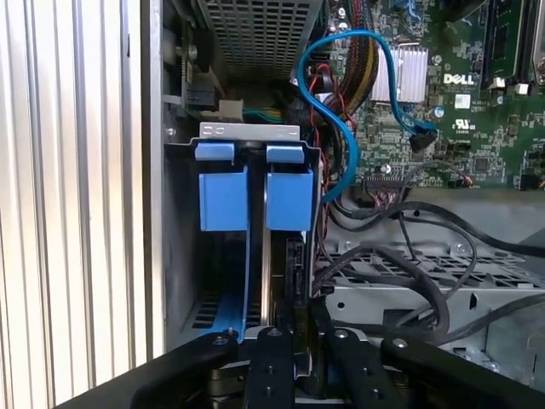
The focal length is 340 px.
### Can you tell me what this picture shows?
It shows a black gripper reaching into an open computer case with blue-tabbed drive caddies, cables and a green circuit board.

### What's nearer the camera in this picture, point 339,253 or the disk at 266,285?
disk at 266,285

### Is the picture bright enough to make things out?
Yes, it is bright enough overall, though the inside of the case is darker in places.

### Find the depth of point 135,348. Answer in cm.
31.7

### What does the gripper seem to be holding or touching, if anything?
Possibly the blue-tabbed drive caddy

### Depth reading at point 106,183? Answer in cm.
29.8

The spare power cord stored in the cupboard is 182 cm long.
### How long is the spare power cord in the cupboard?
The spare power cord is 182 cm long.

